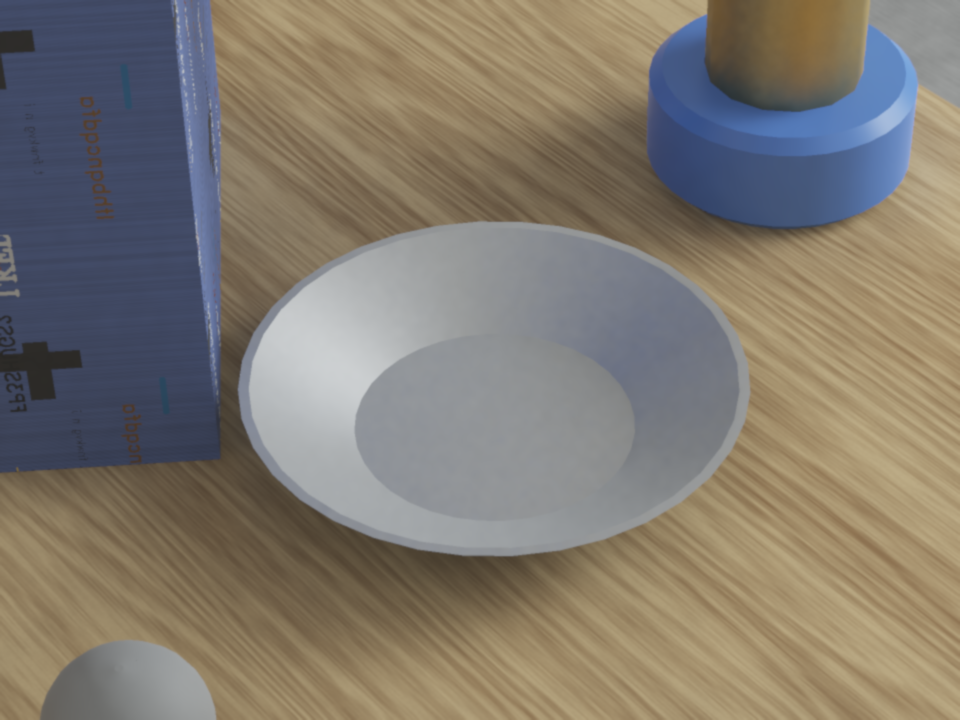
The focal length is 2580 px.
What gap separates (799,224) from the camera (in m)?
0.80

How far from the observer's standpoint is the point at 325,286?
759mm

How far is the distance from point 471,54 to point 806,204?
0.485 ft

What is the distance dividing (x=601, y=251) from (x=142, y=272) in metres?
0.15

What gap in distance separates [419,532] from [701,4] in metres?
0.30

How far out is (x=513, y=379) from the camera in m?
0.75

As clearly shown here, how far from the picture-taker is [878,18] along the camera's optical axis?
99.65 inches

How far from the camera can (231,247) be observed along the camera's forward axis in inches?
31.75

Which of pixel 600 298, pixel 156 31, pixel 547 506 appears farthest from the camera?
pixel 600 298

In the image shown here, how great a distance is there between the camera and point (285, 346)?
741 millimetres

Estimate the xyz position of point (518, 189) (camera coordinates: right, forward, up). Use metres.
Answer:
(0.012, 0.827, 0.055)

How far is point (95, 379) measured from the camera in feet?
2.32

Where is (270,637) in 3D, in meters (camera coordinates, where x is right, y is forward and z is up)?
(-0.055, 0.679, -0.073)

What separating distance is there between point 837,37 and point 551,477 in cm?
17.1

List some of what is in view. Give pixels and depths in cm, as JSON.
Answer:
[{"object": "plate", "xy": [494, 388], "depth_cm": 74.7}]

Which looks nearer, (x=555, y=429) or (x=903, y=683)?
(x=903, y=683)

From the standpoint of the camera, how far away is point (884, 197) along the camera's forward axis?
0.81 metres

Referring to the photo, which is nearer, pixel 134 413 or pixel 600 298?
pixel 134 413
